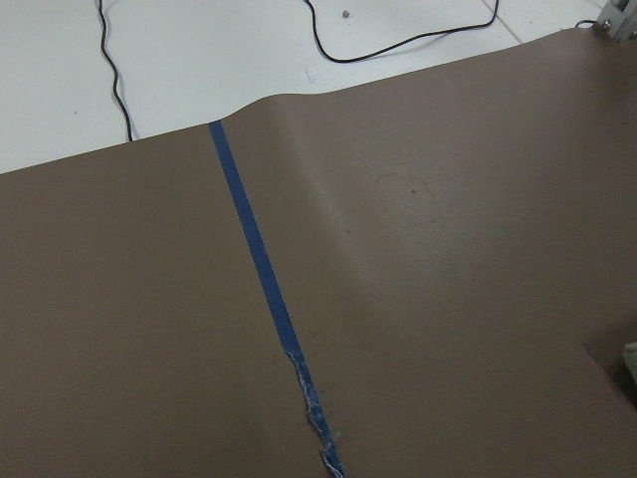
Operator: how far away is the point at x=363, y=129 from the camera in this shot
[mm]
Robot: roughly 369 mm
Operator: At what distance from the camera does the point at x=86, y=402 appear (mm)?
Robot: roughly 262 mm
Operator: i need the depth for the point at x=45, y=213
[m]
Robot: roughly 0.325 m
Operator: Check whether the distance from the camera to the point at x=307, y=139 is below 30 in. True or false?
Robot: true
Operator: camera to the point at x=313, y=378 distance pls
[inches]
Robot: roughly 10.6 in
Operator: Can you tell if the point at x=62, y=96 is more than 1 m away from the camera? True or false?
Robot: false
